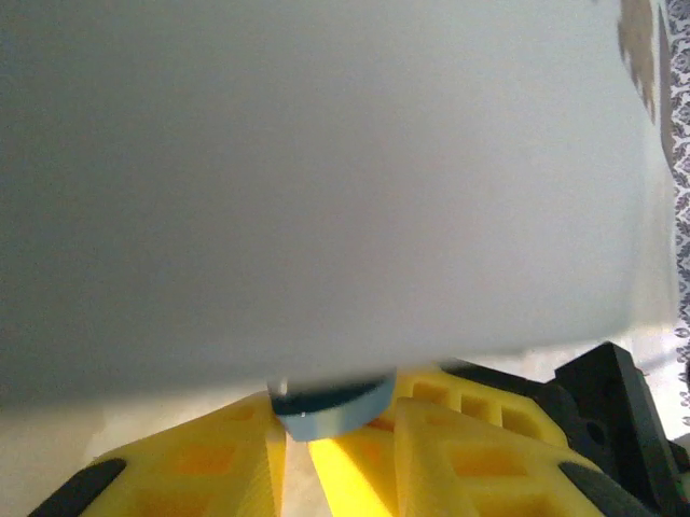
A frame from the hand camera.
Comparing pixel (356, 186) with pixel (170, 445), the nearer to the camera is pixel (170, 445).
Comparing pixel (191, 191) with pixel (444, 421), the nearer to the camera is pixel (444, 421).
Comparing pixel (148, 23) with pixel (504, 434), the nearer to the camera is pixel (504, 434).
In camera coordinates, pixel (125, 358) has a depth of 9 cm.
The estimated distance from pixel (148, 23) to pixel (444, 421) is 11 cm.
